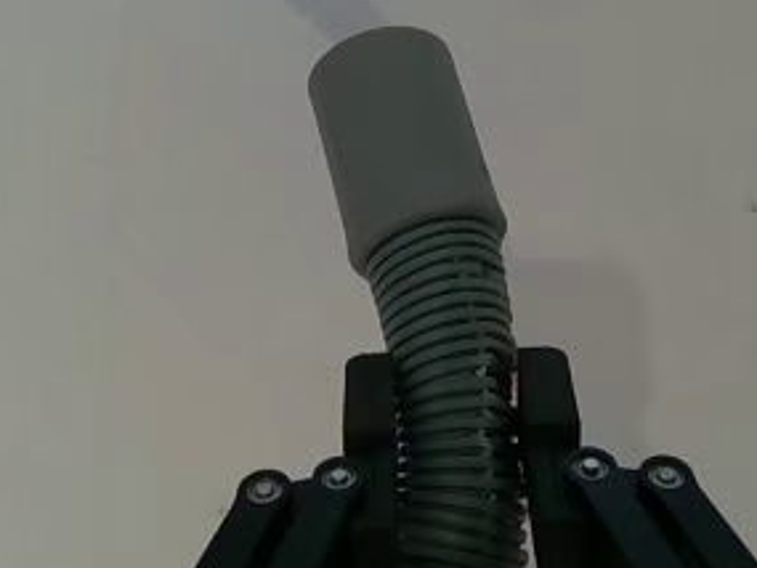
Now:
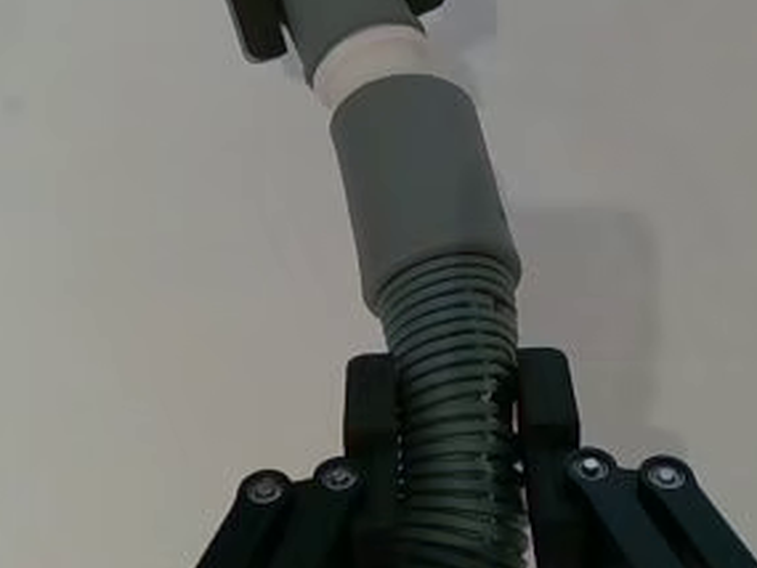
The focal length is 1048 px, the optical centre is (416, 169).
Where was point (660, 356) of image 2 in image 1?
hidden
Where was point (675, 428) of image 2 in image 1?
hidden
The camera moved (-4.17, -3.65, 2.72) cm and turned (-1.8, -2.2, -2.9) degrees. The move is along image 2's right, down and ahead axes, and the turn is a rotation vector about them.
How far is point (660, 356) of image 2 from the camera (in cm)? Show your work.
In image 1: hidden, so can't triangulate
Depth by eye ≈ 34.2 cm
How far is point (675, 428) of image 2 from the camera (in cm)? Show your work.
In image 1: hidden, so can't triangulate
Depth by eye ≈ 33.1 cm
